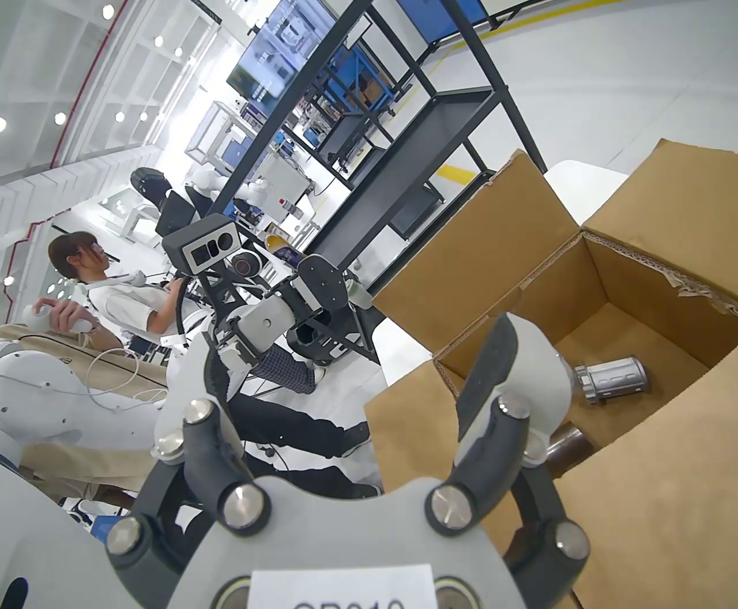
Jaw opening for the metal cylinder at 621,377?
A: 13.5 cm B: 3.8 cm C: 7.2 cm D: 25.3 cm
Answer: B: 3.8 cm
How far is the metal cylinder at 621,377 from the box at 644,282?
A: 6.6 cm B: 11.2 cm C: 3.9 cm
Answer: B: 11.2 cm
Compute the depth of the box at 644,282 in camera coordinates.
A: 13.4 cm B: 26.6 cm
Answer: B: 26.6 cm
